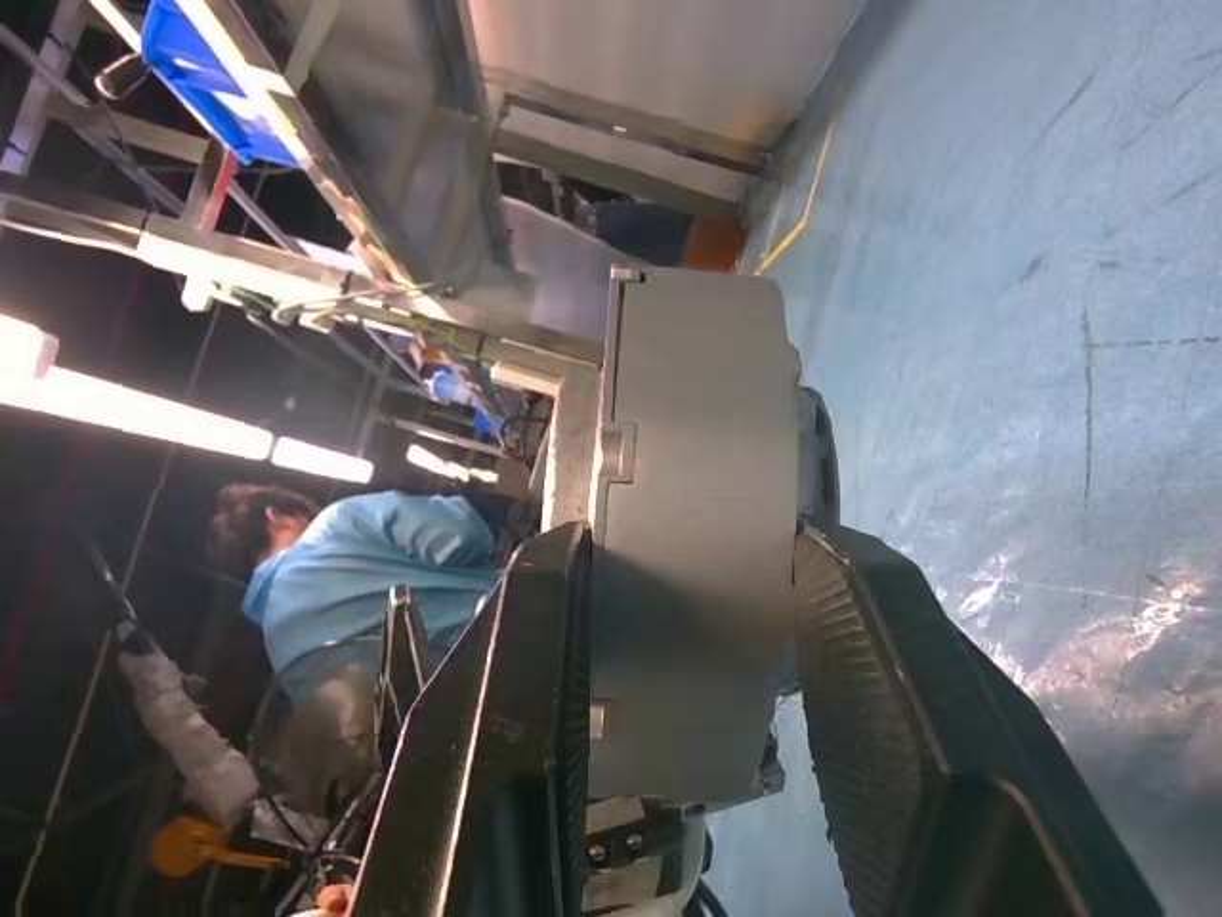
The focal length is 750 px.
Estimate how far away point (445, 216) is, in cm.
94.6
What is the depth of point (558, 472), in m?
0.120
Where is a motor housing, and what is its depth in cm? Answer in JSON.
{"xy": [692, 554], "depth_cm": 9.4}
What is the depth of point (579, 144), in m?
1.021
